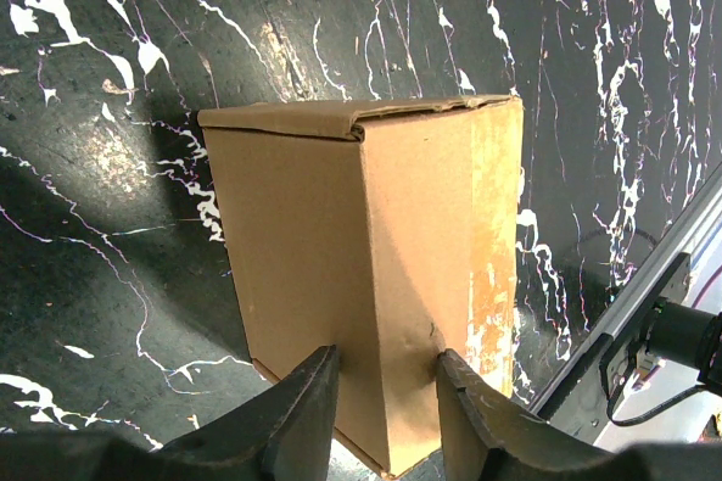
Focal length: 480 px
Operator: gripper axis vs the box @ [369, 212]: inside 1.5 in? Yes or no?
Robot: No.
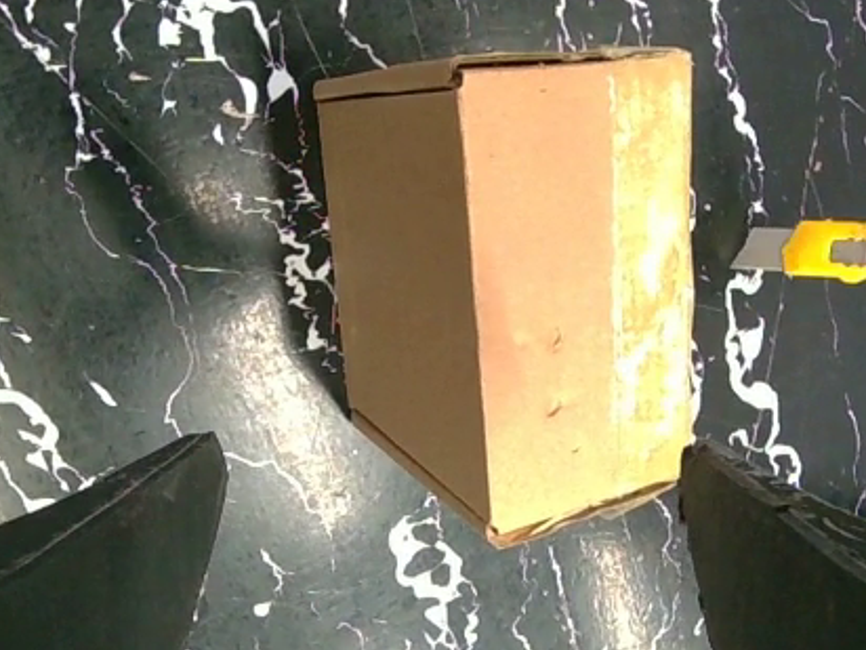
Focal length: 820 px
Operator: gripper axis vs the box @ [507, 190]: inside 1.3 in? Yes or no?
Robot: Yes.
